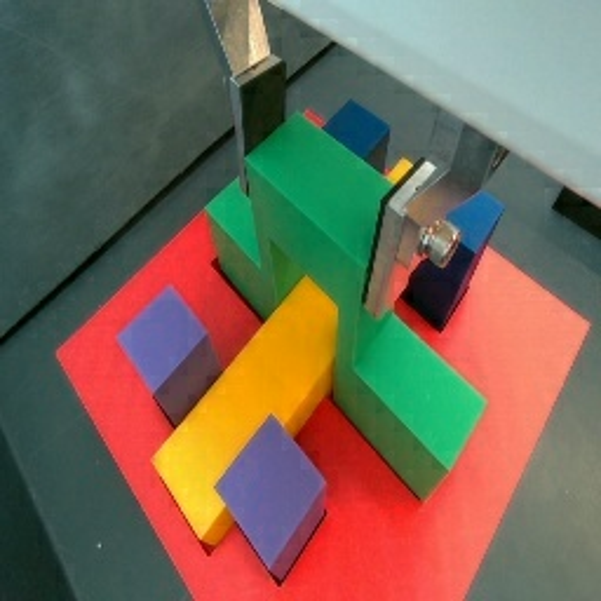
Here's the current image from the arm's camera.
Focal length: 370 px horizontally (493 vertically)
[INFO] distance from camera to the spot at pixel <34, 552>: 21.7 cm
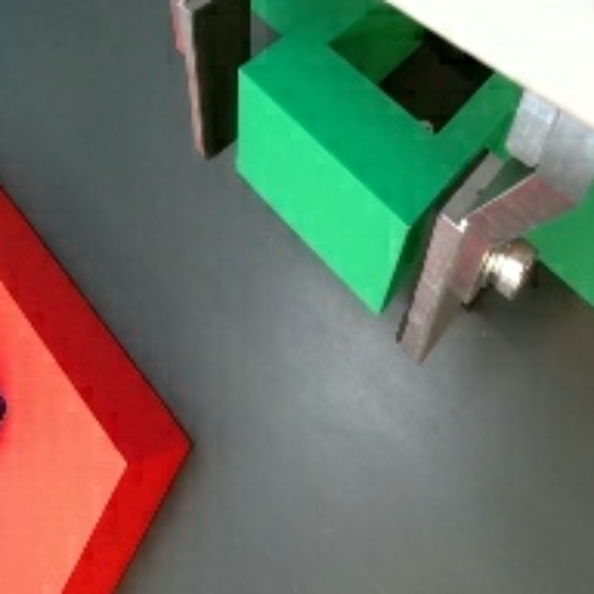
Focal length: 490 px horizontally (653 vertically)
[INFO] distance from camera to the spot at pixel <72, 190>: 28.2 cm
